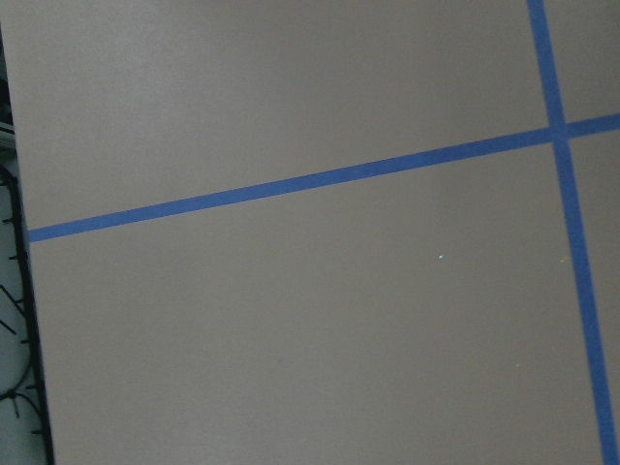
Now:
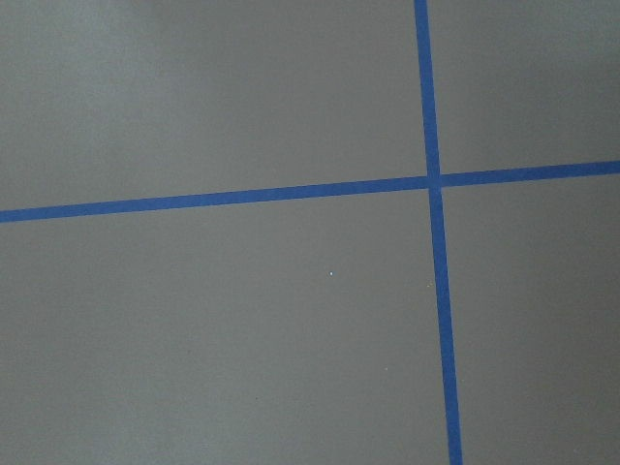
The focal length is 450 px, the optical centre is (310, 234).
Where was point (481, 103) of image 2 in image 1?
[609, 31]
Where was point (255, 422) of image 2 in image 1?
[367, 436]
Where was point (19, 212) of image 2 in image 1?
[80, 222]
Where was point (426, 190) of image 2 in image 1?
[550, 144]
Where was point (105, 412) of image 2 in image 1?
[195, 435]
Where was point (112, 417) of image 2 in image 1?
[204, 440]
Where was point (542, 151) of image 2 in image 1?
out of view
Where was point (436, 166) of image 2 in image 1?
[559, 114]
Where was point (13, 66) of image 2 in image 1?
[56, 62]
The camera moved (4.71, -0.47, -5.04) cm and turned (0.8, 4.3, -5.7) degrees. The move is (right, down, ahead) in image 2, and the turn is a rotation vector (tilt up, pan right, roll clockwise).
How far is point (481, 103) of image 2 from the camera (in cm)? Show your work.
Same point in image 1: (609, 31)
Lens distortion: small
Corrected for the turn = (609, 31) rotated by (-0.8, -4.3, 5.7) degrees = (578, 75)
Shift in x = 578 - 481 = 97 px
Pixels from centre = 578 - 310 = 268 px
Depth = (focal length * move right - pixels from centre * move ahead) / shift = (450 * 4.71 - 268 * (-5.04)) / 97 = (2119.5 - (-1350.72)) / 97 = 3470.22 / 97 = 35.8 cm
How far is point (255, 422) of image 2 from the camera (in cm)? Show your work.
Same point in image 1: (367, 436)
Lens distortion: small
Corrected for the turn = (367, 436) rotated by (-0.8, -4.3, 5.7) degrees = (313, 446)
Shift in x = 313 - 255 = 58 px
Pixels from centre = 313 - 310 = 3 px
Depth = (focal length * move right - pixels from centre * move ahead) / shift = (450 * 4.71 - 3 * (-5.04)) / 58 = (2119.5 - (-15.12)) / 58 = 2134.62 / 58 = 36.8 cm
